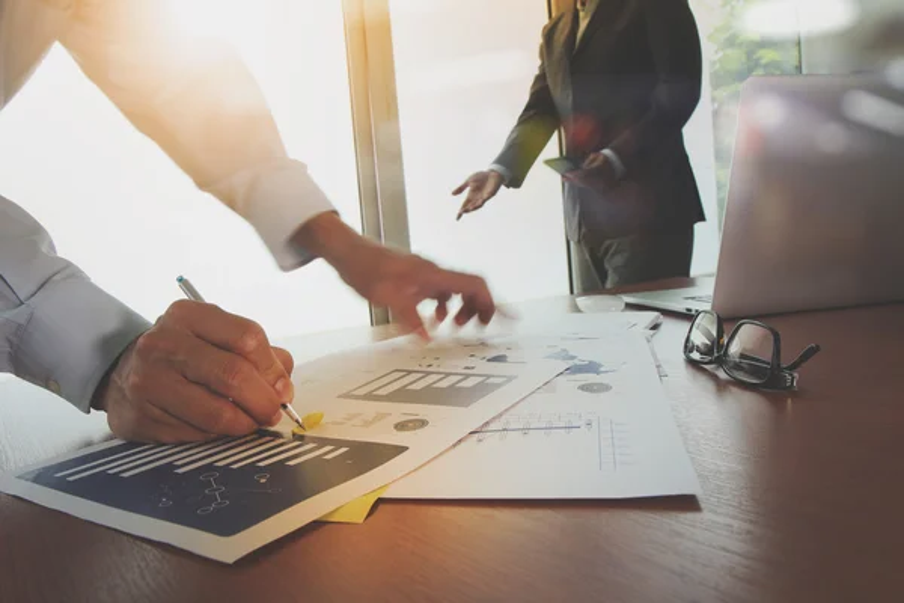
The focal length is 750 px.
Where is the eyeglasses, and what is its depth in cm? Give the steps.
Pixel: (743, 352)
Edge pixels: (687, 333), (799, 367)
Span in pixels = sqrt((799 - 687)^2 + (367 - 333)^2) = 117 px
Actual span ≈ 11.5 cm
Distance = focal length * actual span / span in pixels = 750 * 11.5 / 117 = 73.7 cm
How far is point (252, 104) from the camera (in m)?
1.037
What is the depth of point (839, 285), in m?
1.007
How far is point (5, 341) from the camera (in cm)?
77.4
